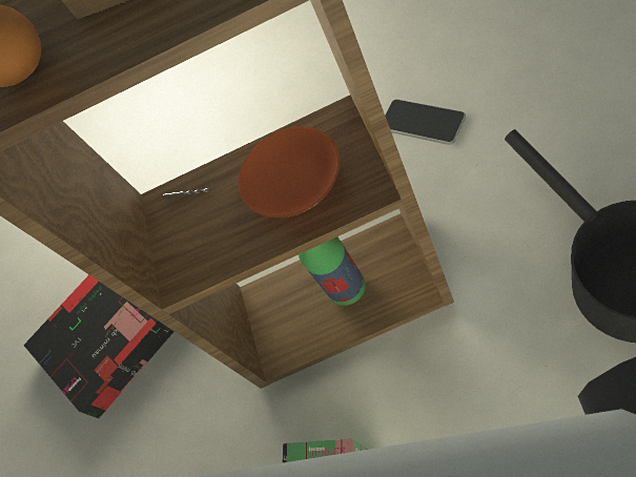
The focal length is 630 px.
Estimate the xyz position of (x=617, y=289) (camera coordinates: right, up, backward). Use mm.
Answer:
(420, -72, -881)

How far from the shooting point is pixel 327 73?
1.256 metres

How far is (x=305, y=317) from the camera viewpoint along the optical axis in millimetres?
1005

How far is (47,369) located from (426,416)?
0.622 m

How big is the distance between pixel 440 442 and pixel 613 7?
3.689 ft

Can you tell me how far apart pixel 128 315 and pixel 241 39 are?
0.663 meters

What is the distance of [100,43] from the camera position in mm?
477

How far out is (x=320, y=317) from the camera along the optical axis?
3.269 feet

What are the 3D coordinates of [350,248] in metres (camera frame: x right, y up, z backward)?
(0.053, -0.016, -1.036)

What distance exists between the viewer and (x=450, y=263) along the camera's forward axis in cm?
98.4

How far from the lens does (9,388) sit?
1.144m

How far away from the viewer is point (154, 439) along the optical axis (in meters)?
1.009

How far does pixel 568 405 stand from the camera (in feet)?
2.751

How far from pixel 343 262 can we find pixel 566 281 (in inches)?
12.84

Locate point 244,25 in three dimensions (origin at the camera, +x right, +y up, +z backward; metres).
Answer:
(-0.053, 0.152, -0.451)

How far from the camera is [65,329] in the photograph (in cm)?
109.7
